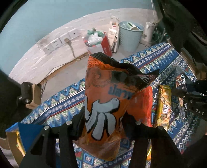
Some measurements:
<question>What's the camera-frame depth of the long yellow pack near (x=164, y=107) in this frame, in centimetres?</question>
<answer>Around 16.0 cm.</answer>
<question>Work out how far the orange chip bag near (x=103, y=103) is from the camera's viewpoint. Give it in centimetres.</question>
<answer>Estimated at 7.5 cm.</answer>
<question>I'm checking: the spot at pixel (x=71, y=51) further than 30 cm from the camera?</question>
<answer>Yep.</answer>
